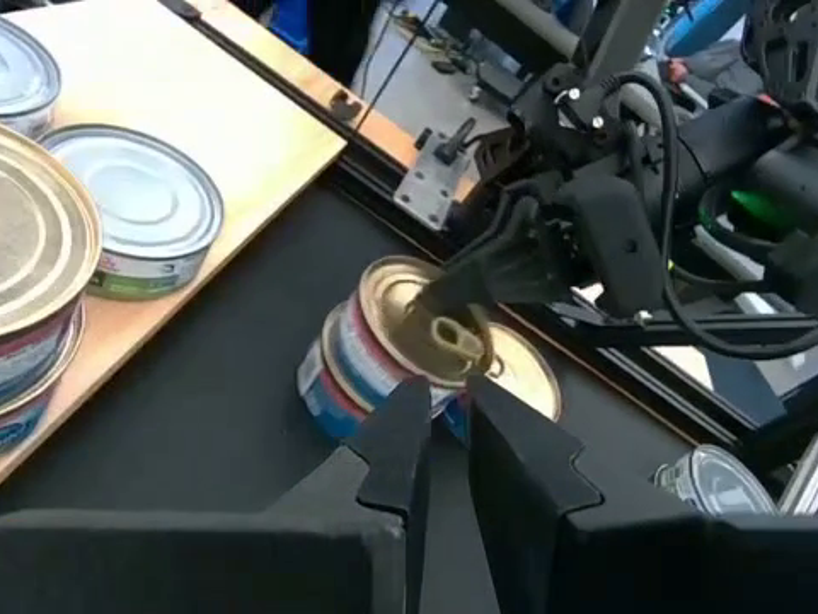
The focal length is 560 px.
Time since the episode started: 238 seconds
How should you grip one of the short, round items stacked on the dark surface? Firmly around its sides, keeping it level
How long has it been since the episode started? 238 seconds
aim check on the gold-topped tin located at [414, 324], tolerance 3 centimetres no
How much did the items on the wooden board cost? I can't tell their cost from the photo.
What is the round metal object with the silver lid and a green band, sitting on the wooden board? A tin can
